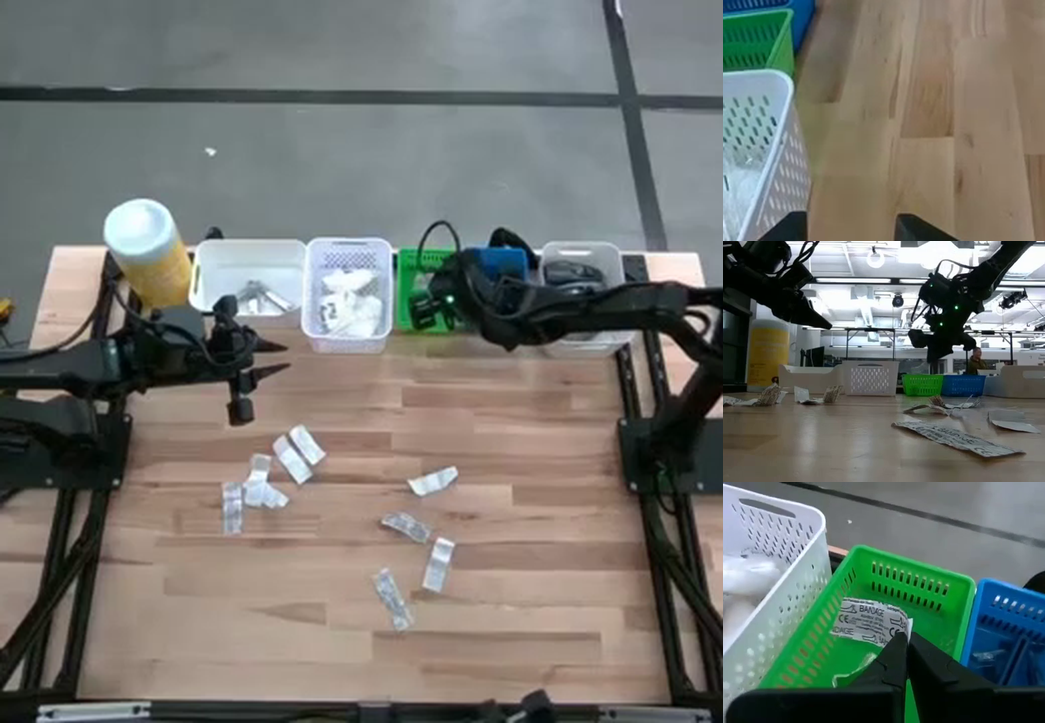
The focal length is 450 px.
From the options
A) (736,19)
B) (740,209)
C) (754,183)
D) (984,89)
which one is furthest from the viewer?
(736,19)

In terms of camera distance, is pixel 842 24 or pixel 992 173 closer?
pixel 992 173

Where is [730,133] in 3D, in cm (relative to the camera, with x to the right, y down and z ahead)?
(-10.8, 0.8, 30.7)

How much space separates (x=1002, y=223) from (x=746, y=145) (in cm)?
17.6

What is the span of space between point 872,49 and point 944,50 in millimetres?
64

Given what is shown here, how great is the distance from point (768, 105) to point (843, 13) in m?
0.221

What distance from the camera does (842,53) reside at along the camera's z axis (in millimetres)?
430

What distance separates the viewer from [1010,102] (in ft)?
1.144

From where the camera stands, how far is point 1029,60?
1.247 feet

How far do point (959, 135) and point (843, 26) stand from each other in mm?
194

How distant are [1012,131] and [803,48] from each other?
0.722 feet

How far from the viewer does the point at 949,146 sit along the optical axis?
32.5 cm

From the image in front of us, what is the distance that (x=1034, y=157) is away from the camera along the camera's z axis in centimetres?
30.8

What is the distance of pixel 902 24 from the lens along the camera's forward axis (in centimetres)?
44.9

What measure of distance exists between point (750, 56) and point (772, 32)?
0.118 feet

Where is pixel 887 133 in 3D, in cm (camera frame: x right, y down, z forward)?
(0.1, 1.0, 34.5)

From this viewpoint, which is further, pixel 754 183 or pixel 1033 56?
pixel 1033 56

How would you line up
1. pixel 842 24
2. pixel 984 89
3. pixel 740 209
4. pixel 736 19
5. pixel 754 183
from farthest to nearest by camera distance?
pixel 842 24 > pixel 736 19 > pixel 984 89 > pixel 754 183 > pixel 740 209

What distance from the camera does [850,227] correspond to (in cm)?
28.6

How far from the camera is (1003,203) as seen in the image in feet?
0.935

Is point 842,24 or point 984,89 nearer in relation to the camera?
point 984,89

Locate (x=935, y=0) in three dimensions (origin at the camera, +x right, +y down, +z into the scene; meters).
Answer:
(0.048, -0.117, 0.470)

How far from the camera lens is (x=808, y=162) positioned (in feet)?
1.096
